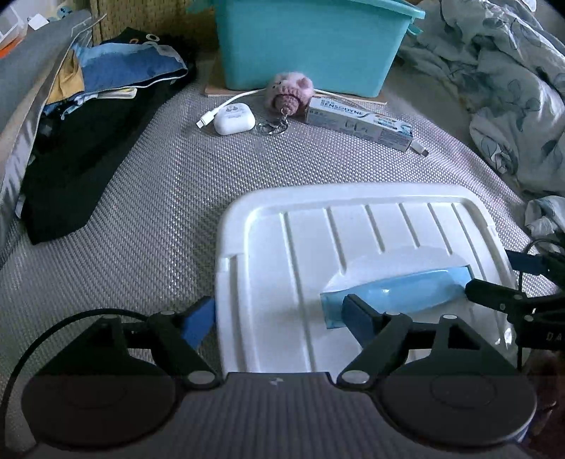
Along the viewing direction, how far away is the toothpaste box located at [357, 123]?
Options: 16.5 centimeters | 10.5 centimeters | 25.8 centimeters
25.8 centimeters

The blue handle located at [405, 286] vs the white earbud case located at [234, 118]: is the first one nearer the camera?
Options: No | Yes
Yes

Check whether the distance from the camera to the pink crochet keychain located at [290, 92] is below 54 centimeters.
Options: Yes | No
Yes

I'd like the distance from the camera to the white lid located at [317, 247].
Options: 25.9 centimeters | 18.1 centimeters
18.1 centimeters

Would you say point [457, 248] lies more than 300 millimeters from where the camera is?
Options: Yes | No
No

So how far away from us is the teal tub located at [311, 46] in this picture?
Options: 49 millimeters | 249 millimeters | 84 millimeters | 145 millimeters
249 millimeters

